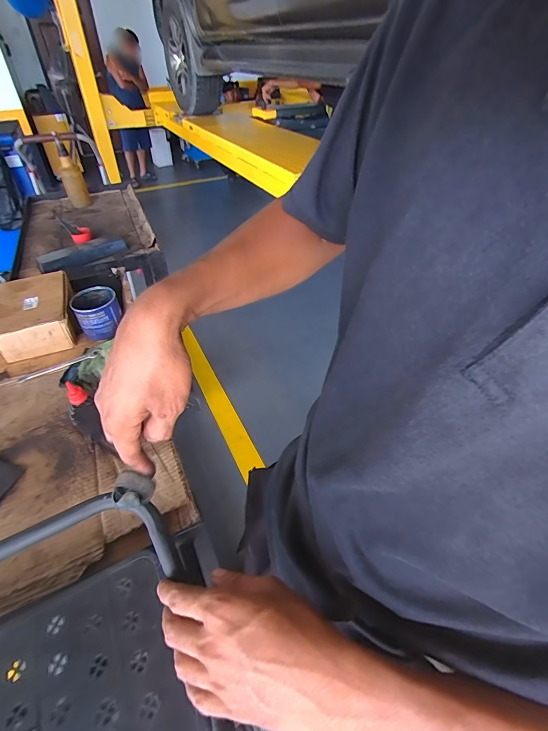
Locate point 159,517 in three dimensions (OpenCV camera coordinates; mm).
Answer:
(-122, 158, 375)

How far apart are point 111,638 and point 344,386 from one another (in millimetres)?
354

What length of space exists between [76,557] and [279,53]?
2.19 m

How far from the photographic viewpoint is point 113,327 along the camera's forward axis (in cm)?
82.3

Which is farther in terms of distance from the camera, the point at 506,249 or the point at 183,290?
the point at 183,290

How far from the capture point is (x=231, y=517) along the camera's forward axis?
128.5cm

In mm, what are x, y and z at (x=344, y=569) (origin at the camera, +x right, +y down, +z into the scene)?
(56, 163, 299)

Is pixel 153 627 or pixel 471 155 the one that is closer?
pixel 471 155

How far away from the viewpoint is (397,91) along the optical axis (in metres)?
0.21

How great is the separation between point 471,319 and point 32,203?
1848mm

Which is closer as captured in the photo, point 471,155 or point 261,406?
point 471,155

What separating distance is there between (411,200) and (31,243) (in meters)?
1.39

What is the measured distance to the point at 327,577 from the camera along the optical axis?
0.34 metres

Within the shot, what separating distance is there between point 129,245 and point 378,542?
1.25 m

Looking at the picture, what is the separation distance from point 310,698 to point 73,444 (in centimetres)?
54.6

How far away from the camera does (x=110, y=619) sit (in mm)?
382

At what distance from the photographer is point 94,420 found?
0.58 metres

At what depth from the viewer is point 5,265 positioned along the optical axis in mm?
2222

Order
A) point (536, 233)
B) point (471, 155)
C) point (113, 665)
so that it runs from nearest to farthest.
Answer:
point (536, 233) < point (471, 155) < point (113, 665)

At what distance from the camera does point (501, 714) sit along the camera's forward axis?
0.23 metres

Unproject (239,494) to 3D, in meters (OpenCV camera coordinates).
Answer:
(-0.135, 0.476, 1.340)

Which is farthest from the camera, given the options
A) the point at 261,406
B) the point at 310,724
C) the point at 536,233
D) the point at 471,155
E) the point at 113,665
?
the point at 261,406

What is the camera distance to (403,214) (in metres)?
0.21
